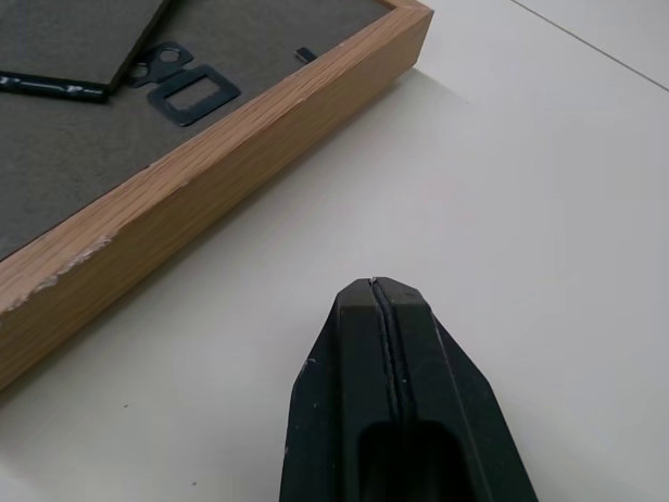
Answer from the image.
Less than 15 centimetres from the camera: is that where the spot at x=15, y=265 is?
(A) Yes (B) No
A
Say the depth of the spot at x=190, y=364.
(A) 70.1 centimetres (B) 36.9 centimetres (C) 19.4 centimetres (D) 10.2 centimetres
D
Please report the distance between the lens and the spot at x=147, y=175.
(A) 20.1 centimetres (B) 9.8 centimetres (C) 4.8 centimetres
B
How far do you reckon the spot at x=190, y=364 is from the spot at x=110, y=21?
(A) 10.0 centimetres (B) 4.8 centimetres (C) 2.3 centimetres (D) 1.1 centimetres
A
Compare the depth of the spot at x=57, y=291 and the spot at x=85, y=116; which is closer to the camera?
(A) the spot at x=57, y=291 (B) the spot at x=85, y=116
A
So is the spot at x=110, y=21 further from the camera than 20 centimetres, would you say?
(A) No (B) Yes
A
